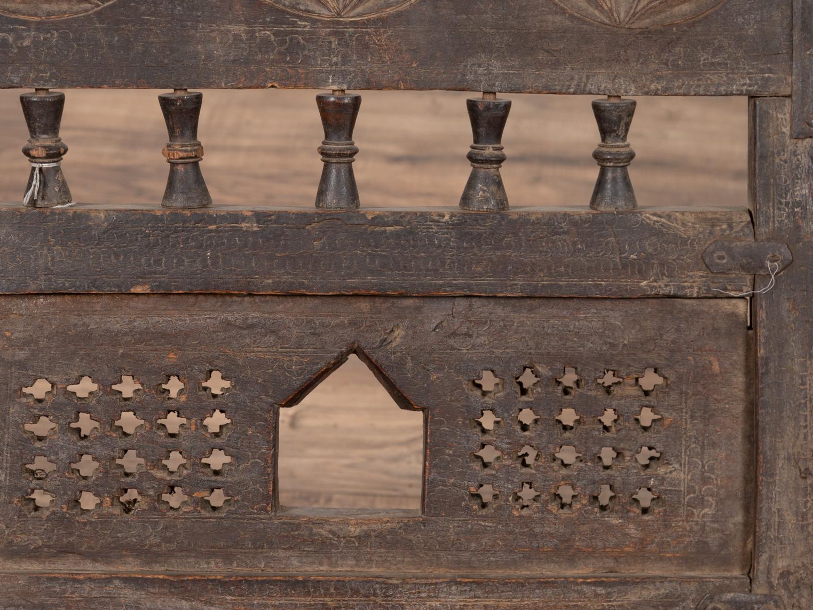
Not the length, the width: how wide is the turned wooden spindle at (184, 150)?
2 centimetres
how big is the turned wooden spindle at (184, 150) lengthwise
6 centimetres
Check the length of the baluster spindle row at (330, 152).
30 centimetres
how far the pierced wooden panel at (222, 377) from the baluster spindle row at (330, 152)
13 centimetres
